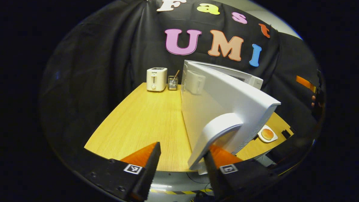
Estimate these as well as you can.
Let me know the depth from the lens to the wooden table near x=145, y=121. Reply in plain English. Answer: I'd say 339 millimetres.
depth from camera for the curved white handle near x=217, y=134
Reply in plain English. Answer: Maybe 86 millimetres.
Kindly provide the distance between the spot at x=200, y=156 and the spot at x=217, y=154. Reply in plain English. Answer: Close to 30 millimetres.
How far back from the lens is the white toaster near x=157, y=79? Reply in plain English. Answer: The camera is 569 millimetres from the white toaster near x=157, y=79.
